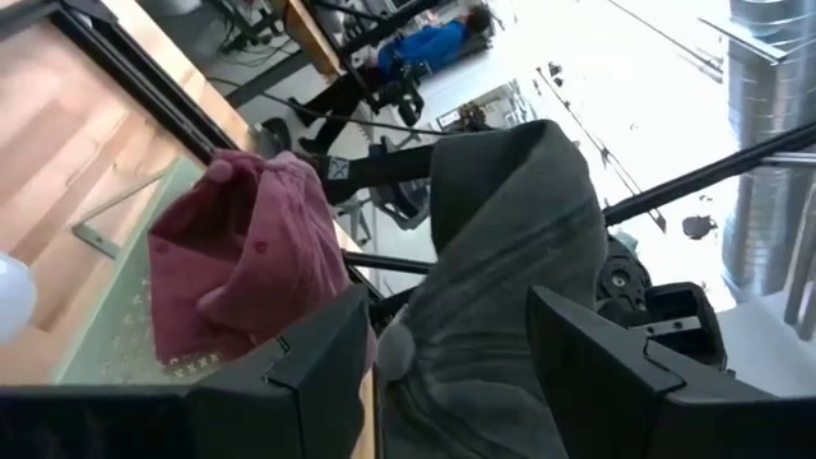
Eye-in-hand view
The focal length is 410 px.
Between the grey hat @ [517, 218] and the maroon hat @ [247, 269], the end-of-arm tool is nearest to the grey hat.
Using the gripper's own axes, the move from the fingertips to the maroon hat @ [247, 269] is 11.3 cm to the left, 5.4 cm down and 13.8 cm forward.
